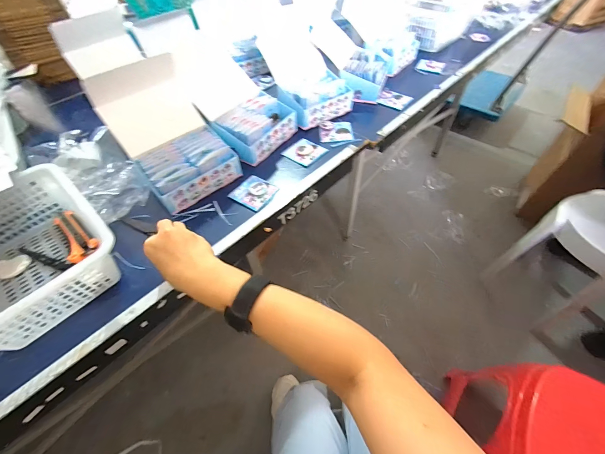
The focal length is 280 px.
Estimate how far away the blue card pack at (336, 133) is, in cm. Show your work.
Endpoints: (318, 132), (353, 132)
Real size ≈ 7.5 cm
Size in the image = 353 - 318 = 35 px
Distance = focal length · real size / size in the image = 280 · 7.5 / 35 = 60.0 cm
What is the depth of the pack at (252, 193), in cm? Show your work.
Endpoints: (227, 196), (278, 188)
Real size ≈ 9.1 cm
Size in the image = √((278 - 227)² + (196 - 188)²) = 52 px
Distance = focal length · real size / size in the image = 280 · 9.1 / 52 = 49.0 cm
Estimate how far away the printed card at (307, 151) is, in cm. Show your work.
Endpoints: (281, 153), (327, 149)
Real size ≈ 9.5 cm
Size in the image = √((327 - 281)² + (153 - 149)²) = 46 px
Distance = focal length · real size / size in the image = 280 · 9.5 / 46 = 57.8 cm
